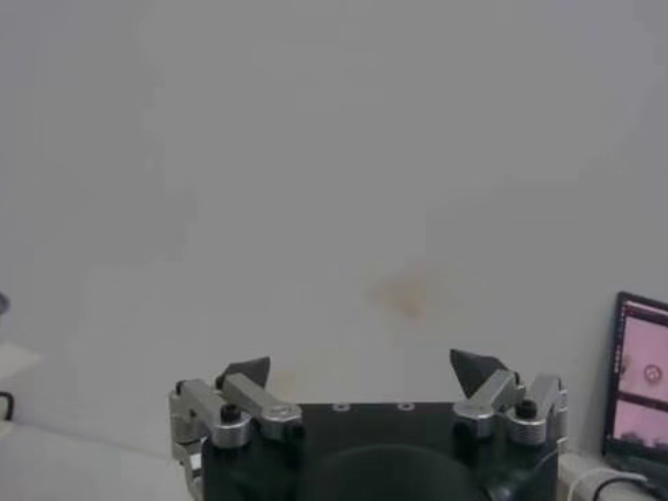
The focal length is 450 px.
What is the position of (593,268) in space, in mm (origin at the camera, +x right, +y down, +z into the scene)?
(418, 30, 709)

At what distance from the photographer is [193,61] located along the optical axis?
670 mm

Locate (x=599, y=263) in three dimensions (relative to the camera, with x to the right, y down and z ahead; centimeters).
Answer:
(42.8, 2.1, 71.0)

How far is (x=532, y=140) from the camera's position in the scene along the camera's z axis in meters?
0.701

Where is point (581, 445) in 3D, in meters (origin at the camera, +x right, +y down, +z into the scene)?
(0.394, 0.310, 0.694)

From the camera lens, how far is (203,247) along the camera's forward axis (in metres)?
0.658

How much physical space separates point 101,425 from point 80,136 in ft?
1.386

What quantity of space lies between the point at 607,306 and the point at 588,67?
0.386 meters

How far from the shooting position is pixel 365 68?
2.233 feet

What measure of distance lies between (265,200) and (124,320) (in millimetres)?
268

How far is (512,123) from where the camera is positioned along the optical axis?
0.698 m

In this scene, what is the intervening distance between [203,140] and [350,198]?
0.760ft

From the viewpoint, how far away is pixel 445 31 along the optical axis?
2.264 ft

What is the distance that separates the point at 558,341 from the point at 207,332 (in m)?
0.545

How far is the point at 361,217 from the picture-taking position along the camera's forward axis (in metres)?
0.675

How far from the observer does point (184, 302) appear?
0.654 meters

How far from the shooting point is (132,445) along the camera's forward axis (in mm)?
646

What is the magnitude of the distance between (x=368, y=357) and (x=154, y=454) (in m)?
0.340
